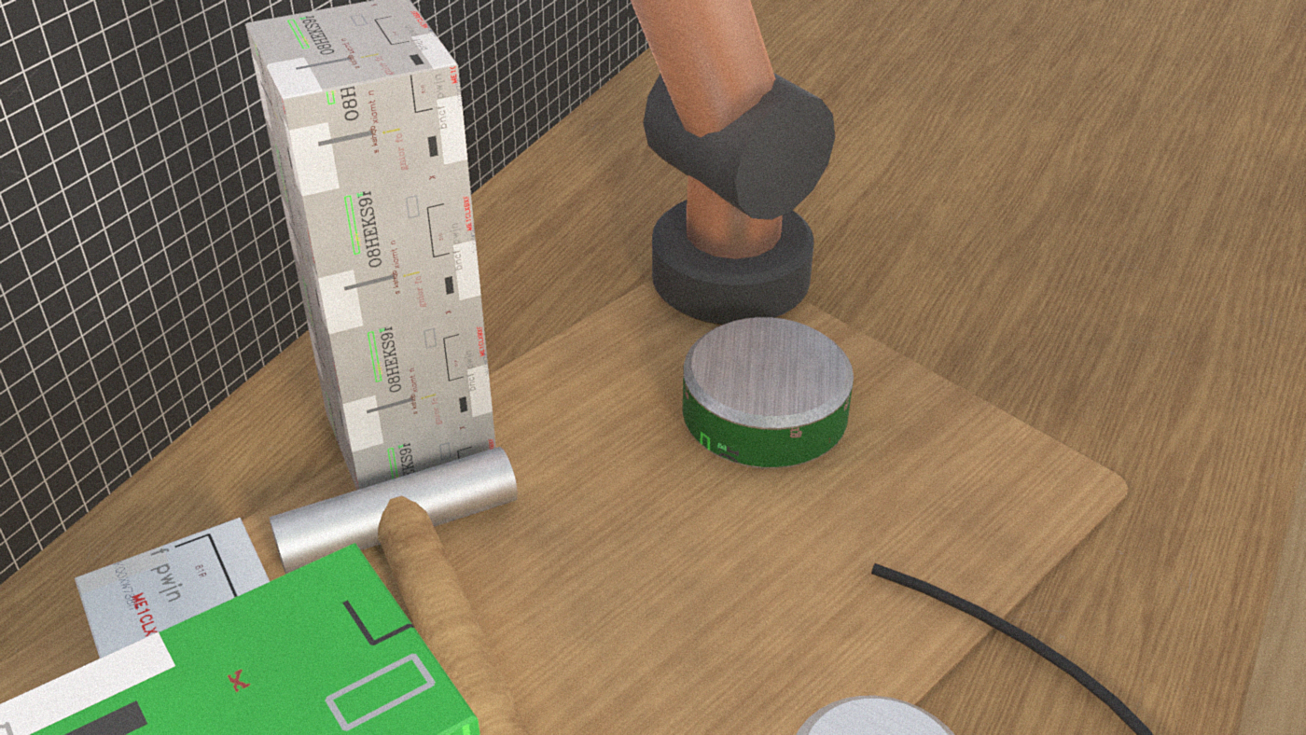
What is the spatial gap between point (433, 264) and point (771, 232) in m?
0.23

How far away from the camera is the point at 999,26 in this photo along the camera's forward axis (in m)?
1.04

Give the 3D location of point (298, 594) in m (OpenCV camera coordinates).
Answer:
(-0.080, 0.051, 0.300)

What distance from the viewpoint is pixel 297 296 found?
3.654ft

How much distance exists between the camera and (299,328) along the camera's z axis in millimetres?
1131

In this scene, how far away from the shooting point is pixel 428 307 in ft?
1.91

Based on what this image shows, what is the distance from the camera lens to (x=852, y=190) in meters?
0.86

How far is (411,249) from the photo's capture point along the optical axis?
0.56 meters

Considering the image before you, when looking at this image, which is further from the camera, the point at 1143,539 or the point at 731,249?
the point at 731,249

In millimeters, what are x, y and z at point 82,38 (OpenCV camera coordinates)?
(-361, -208, 840)

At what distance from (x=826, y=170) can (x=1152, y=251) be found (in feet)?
0.69

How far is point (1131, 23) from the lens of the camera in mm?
1044

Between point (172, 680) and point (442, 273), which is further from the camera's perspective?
point (442, 273)

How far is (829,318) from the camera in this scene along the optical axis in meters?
0.75

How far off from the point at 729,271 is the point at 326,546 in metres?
0.26

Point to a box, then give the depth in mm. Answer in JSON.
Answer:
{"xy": [380, 230], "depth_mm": 549}

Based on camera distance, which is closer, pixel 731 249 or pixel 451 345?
pixel 451 345

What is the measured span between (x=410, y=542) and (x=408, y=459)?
0.06 metres
